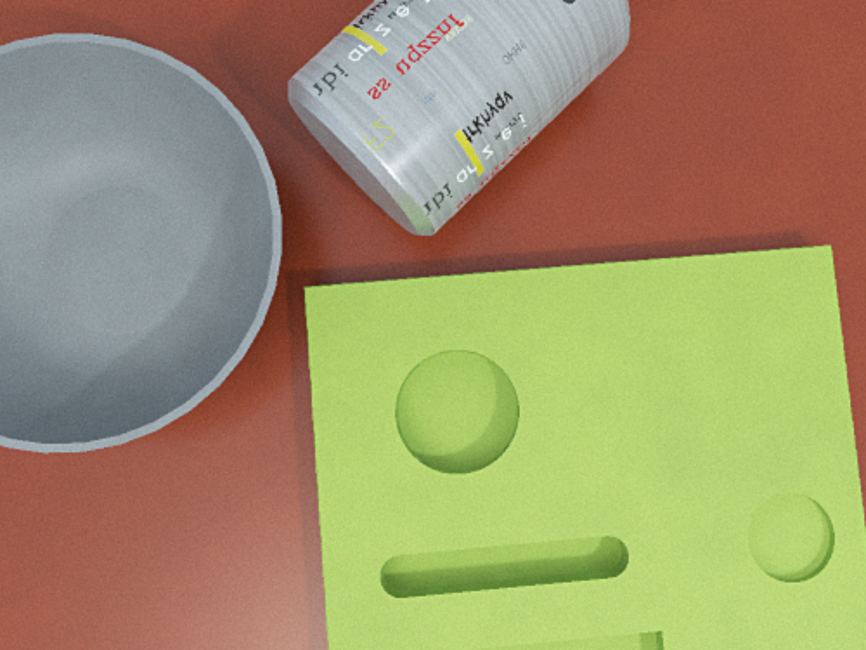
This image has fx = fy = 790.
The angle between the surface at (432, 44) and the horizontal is 1°.
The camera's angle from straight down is 6°.
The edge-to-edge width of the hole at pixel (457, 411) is 5 cm.
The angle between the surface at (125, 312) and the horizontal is 0°.
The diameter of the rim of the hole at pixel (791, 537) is 3 cm.
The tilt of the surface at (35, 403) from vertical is 36°.
